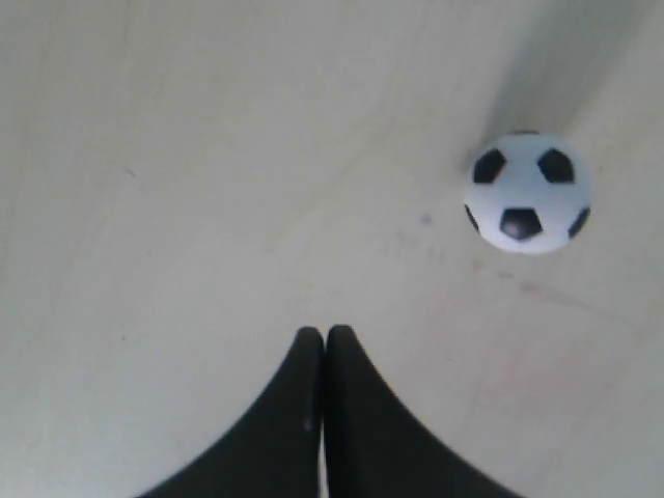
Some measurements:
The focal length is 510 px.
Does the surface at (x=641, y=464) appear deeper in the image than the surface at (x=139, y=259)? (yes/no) Yes
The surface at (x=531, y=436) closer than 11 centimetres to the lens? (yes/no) No
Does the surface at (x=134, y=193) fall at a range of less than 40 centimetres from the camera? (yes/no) Yes
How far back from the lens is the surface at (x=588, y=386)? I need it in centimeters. 21.3
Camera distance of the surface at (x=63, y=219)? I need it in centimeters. 14.7
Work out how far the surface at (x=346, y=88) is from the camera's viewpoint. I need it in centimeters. 14.9
